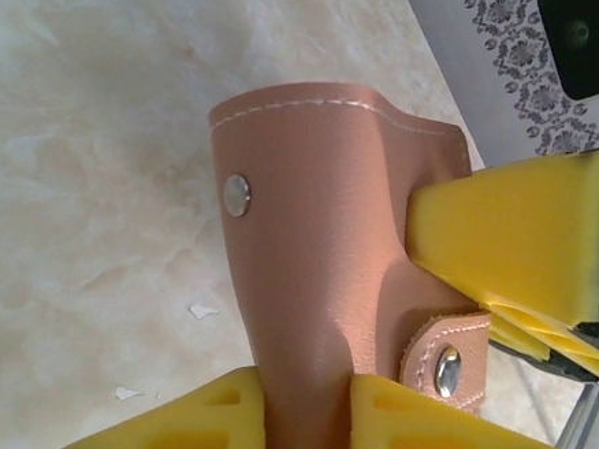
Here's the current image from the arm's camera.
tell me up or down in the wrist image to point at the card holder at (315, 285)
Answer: Up
